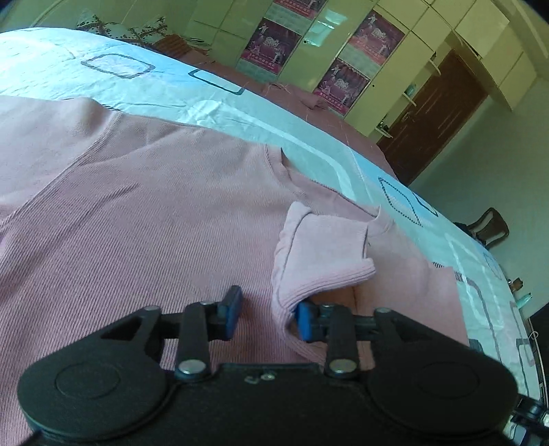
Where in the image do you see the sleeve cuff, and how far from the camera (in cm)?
(322, 254), 15.8 cm

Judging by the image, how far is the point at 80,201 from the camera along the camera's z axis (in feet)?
0.44

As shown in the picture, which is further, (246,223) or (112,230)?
(246,223)

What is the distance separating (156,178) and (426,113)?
3411 mm

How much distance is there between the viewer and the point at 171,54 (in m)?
1.17

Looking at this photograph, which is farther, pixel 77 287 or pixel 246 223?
pixel 246 223

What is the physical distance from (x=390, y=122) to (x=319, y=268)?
3.18 m

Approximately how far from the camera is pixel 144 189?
171mm

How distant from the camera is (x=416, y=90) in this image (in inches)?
88.68

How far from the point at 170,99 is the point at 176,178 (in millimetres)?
169

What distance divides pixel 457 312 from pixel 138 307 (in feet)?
1.27

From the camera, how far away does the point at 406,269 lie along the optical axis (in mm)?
289

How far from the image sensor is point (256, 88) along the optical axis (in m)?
1.46

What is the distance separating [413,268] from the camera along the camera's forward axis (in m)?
0.30

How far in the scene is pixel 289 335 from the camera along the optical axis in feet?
0.47

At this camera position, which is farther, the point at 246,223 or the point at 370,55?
the point at 370,55

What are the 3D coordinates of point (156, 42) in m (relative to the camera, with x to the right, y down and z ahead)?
(-0.648, -1.104, 1.067)

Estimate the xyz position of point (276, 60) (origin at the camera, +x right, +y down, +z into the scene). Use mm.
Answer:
(75, -1559, 1938)
